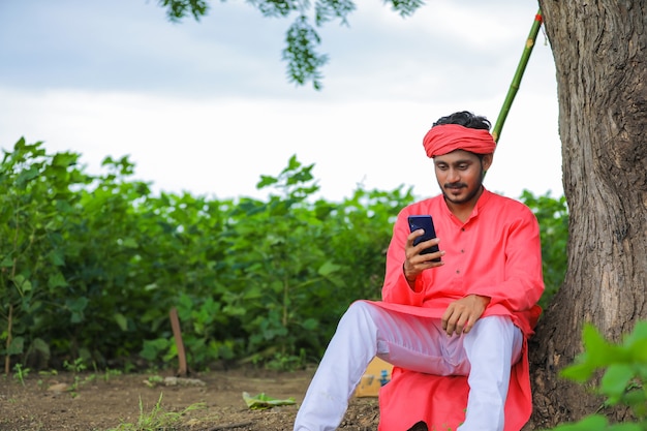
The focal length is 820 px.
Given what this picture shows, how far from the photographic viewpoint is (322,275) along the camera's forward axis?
5633mm

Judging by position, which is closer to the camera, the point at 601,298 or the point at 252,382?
the point at 601,298

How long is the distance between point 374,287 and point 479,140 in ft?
8.86

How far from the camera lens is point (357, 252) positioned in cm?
586

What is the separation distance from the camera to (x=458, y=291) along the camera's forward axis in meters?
3.27

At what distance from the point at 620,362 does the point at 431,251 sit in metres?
2.00

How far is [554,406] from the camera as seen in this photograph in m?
3.22

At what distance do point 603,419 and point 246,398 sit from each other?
10.3ft

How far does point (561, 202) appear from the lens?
252 inches

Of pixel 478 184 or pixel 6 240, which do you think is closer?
pixel 478 184

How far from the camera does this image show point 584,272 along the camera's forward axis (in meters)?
3.24

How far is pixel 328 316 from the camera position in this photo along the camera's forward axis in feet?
19.7

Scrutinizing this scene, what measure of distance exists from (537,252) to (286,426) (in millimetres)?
1303

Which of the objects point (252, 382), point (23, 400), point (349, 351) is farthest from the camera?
point (252, 382)

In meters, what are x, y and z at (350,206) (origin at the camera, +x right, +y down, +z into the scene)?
(0.22, -0.07, 6.50)

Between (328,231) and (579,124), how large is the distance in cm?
295

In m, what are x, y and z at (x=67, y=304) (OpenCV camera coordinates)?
(-1.62, 0.56, 5.20)

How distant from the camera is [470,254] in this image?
10.8ft

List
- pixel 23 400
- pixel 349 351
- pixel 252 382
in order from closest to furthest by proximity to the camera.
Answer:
1. pixel 349 351
2. pixel 23 400
3. pixel 252 382

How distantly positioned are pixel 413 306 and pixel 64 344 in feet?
10.8

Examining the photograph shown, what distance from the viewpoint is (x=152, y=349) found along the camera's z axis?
558 cm

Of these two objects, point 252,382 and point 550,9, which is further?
point 252,382

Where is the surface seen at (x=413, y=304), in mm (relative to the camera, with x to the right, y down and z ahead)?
(360, 354, 3262)
